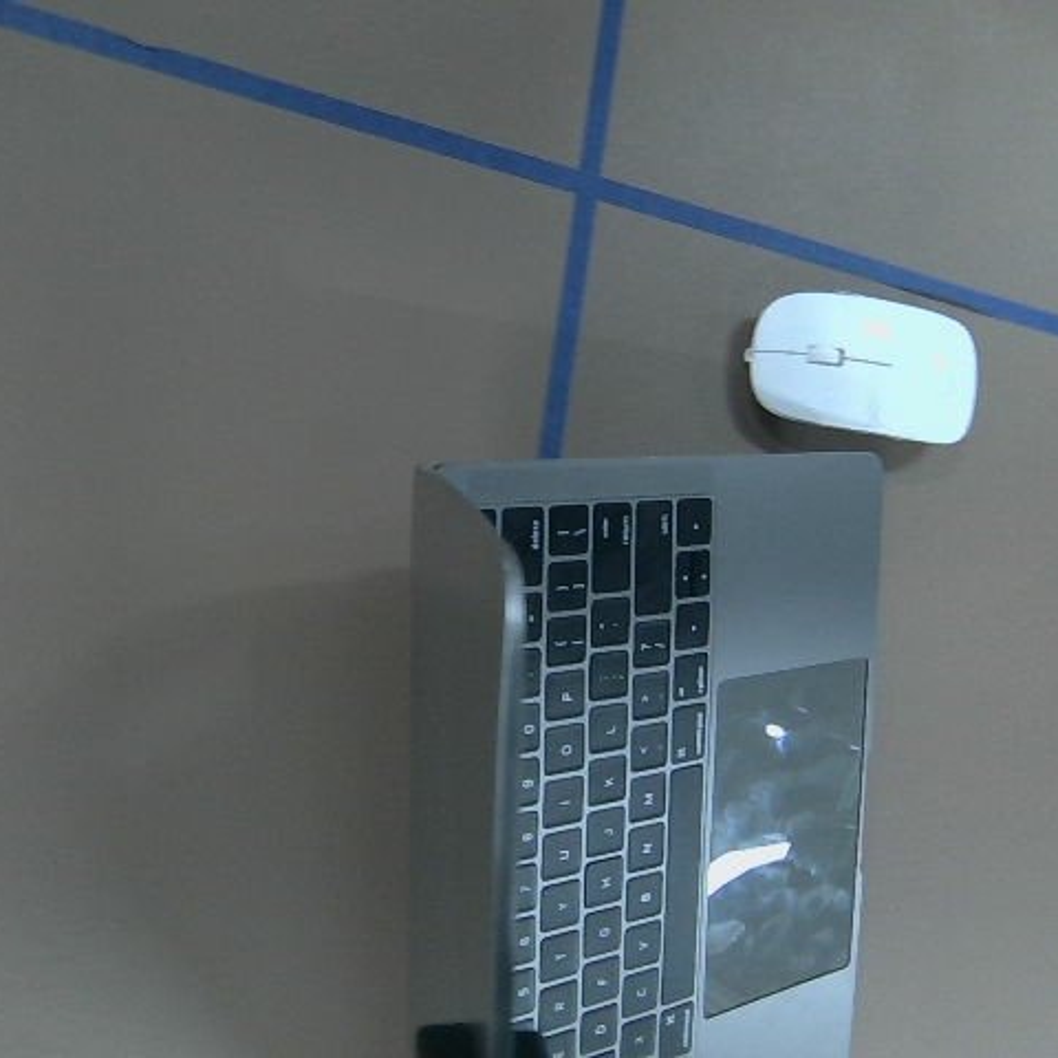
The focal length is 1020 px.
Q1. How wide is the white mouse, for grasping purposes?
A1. Something like 2.2 in.

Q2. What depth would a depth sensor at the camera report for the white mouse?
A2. 17.2 in or so.

